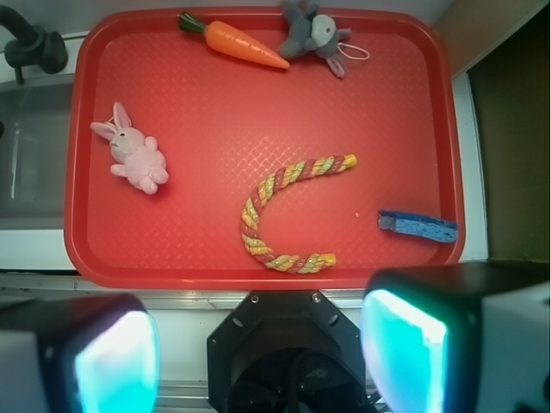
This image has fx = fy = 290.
Operator: Straight-line distance, the carrot at pixel 234,43 to the red tray at pixel 257,103? [mm] Digits only.
Robot: 70
Operator: Need depth of pixel 324,134 from the camera. [mm] Digits only.
Robot: 314
Operator: How far off is the grey plush mouse at pixel 311,33 from whoever took this picture? [mm] Digits only.
Robot: 303
Operator: How far from the camera would you say the carrot at pixel 234,43 is? [mm] Digits only.
Robot: 304
Operator: what is distance of the red tray at pixel 257,103 to the camera
[mm] Digits only.
Robot: 316
